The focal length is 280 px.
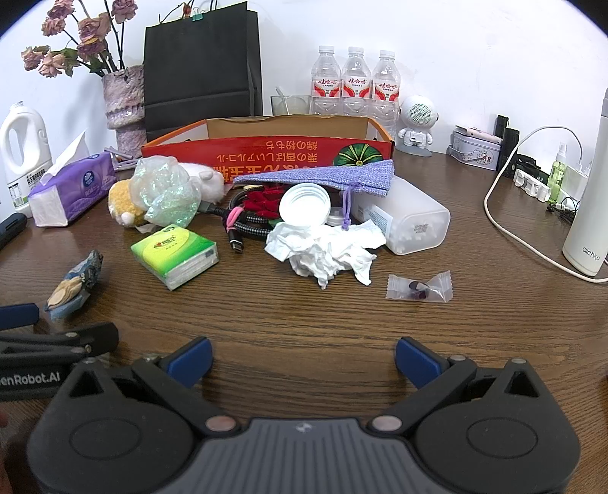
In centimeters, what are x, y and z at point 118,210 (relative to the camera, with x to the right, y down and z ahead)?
(-19.6, -6.7, 24.4)

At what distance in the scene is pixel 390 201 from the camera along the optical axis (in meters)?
0.233

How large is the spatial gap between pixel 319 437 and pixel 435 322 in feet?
0.486

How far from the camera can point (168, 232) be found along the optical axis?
223 mm

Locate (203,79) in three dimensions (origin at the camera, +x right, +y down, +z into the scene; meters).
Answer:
(-0.207, -0.394, 0.443)

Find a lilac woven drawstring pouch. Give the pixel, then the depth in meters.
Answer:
(323, 174), 0.233 meters

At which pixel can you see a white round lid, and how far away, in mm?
(304, 205), 224 mm

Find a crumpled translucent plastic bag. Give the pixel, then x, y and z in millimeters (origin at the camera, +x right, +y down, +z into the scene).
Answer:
[167,189], at (-126, -77, 228)

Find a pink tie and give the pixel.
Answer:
(234,216)

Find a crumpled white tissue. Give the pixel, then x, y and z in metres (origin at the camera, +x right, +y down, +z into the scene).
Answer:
(323, 250), at (0.011, -0.015, 0.184)

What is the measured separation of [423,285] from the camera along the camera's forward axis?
0.617 ft

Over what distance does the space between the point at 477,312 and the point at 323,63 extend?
1.833 ft

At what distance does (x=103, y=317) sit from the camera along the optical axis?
17.2 cm

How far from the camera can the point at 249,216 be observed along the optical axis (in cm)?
24.7

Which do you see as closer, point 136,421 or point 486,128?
point 136,421

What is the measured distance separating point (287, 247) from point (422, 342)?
0.105 metres

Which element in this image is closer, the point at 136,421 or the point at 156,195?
the point at 136,421

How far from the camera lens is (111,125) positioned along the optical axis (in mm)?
490

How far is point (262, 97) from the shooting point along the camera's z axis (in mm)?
557

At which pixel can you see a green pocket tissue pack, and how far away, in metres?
(176,254), 0.197 metres

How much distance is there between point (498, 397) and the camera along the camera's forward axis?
5.7 cm

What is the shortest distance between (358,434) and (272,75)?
683 millimetres

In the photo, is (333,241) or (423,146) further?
(423,146)
